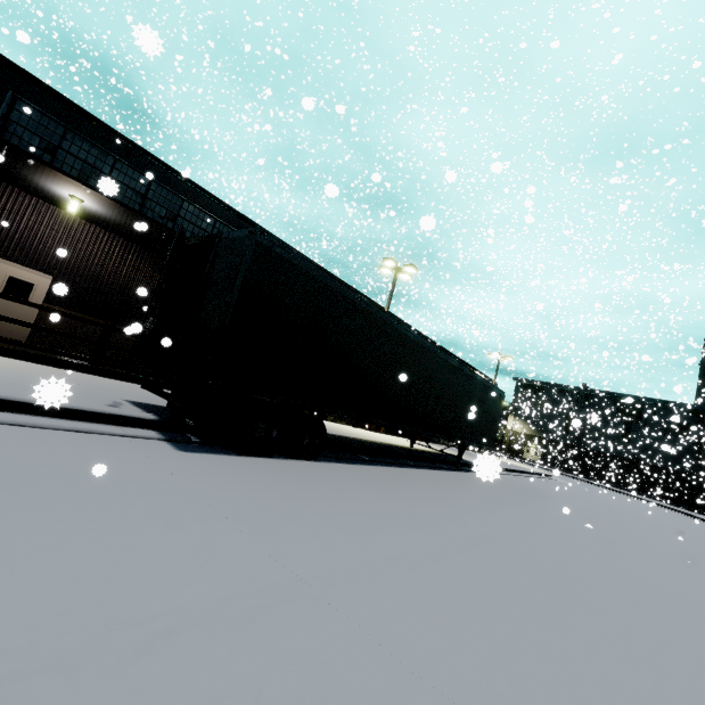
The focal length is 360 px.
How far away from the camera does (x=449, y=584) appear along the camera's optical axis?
3508 millimetres

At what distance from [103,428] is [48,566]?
12.3 feet

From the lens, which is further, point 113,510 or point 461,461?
point 461,461

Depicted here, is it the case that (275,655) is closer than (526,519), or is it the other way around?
(275,655)

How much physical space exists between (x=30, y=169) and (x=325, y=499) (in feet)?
40.8

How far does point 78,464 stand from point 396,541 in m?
3.64

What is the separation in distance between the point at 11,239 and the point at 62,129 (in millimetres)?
4074

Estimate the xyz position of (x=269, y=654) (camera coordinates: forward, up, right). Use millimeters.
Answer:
(1988, -1632, -448)

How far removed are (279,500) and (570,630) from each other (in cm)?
322

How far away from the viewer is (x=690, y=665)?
3223 millimetres

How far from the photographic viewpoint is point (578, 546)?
690 centimetres

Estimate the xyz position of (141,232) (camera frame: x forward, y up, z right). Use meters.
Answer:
(13.27, 4.35, -7.66)

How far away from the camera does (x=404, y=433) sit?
24992mm

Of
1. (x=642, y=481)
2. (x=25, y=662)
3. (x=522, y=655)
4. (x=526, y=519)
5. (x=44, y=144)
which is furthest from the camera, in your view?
(x=642, y=481)

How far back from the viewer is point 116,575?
2.28 meters

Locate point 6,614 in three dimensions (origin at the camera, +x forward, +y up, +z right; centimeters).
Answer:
(178, -127, -167)

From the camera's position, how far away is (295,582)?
277 cm

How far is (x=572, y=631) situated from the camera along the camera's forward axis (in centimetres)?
325

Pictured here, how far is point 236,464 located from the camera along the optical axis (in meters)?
5.86

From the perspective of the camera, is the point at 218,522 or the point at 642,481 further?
the point at 642,481

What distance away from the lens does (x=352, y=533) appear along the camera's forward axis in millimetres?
4162

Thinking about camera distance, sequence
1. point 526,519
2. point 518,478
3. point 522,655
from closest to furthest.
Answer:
point 522,655 < point 526,519 < point 518,478

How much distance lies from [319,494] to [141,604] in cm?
344
